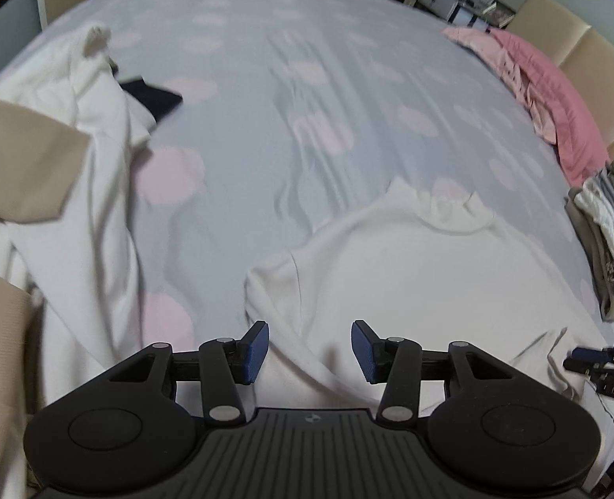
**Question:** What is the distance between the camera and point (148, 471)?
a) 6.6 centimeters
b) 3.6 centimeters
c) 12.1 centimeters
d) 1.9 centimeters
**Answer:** b

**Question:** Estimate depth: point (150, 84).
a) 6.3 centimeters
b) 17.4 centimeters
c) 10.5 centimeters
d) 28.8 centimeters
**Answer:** d

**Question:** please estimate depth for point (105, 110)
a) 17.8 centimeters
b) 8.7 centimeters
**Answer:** a

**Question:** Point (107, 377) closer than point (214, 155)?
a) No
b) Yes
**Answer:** b

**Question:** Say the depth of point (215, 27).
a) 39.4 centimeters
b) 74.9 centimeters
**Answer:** a

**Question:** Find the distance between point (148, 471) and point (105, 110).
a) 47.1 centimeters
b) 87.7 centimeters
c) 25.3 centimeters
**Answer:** c

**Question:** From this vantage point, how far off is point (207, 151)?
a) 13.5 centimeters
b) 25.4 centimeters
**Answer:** b

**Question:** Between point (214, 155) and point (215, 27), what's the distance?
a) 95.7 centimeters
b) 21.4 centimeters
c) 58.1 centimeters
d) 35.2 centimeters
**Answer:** d

